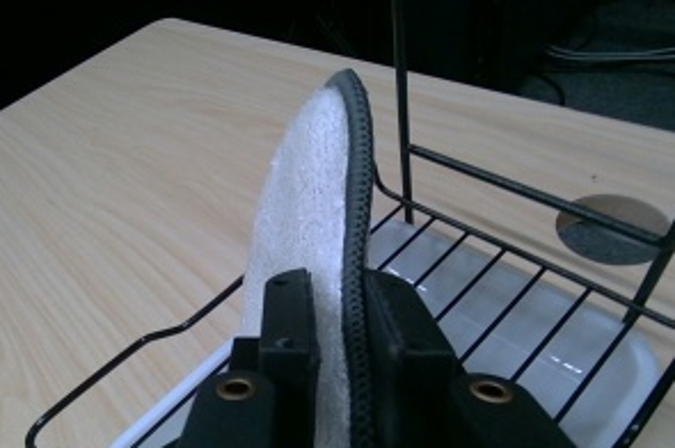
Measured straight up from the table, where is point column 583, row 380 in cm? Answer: 2.4 cm
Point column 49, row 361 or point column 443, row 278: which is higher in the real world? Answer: Point column 443, row 278
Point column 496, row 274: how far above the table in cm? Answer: 2.2 cm
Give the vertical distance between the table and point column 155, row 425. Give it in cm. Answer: 3.0 cm
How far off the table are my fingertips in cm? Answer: 11.4 cm
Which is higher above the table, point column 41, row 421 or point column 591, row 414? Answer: Point column 591, row 414
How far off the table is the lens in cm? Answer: 20.3 cm
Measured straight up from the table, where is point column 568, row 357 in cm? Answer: 2.0 cm
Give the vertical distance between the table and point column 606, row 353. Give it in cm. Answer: 2.5 cm
